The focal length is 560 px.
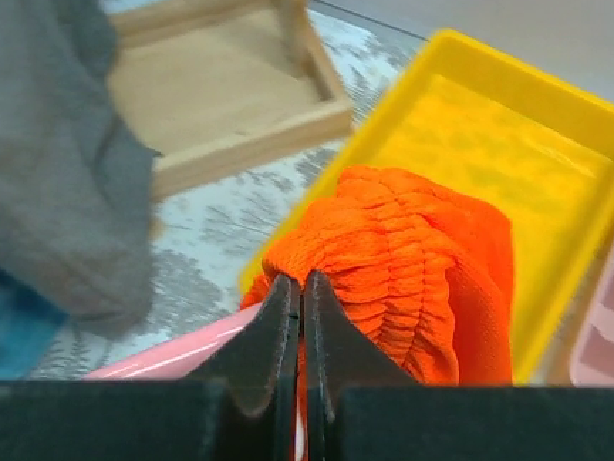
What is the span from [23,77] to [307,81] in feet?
1.046

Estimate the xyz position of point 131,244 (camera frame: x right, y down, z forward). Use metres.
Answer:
(-0.166, 0.013, 0.529)

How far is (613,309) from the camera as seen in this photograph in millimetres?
521

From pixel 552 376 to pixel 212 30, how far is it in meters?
0.546

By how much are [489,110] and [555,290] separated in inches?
9.30

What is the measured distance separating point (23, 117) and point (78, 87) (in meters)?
0.121

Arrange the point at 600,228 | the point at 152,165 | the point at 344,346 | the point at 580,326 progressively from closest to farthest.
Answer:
the point at 344,346, the point at 580,326, the point at 600,228, the point at 152,165

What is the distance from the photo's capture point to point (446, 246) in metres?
0.171

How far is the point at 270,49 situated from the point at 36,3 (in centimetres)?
27.1

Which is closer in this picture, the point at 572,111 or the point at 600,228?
the point at 600,228

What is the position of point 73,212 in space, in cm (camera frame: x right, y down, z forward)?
(-19.9, -1.5, 47.5)

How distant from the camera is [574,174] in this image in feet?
1.935

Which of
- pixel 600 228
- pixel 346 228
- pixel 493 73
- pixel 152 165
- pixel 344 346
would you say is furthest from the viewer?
pixel 493 73

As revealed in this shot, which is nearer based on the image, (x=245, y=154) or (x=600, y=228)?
(x=600, y=228)

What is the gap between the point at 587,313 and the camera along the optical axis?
444mm

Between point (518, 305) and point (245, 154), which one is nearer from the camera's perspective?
point (518, 305)

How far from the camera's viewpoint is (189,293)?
1.818 ft

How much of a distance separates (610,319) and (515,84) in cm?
26.1

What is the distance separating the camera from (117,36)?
0.665m

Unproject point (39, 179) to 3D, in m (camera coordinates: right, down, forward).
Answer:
(-0.211, -0.040, 0.438)

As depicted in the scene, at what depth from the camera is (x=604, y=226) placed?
49.8cm

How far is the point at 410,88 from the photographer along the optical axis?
1.967 feet

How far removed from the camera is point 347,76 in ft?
2.181
